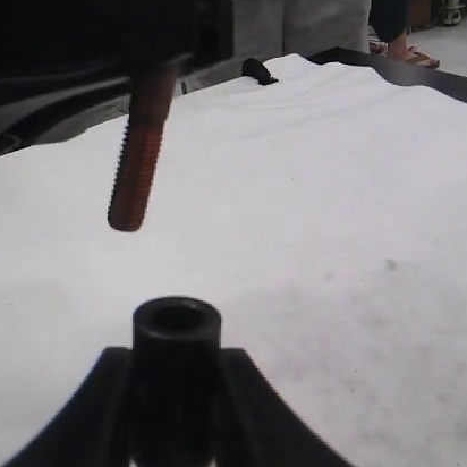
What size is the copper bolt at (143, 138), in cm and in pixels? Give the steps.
Actual span ≈ 3.9 cm
Edges: (125, 230), (157, 68)
Apparent span = √((157 - 125)² + (230 - 68)²) = 165 px
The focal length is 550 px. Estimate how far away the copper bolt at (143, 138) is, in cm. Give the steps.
Distance = focal length × actual span / apparent span = 550 × 3.9 / 165 = 13.0 cm
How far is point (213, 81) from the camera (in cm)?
80.5
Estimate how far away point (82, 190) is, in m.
0.544
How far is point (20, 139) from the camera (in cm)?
15.7
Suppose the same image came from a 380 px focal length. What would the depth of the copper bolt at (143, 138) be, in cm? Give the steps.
Distance = focal length × actual span / apparent span = 380 × 3.9 / 165 = 9.0 cm
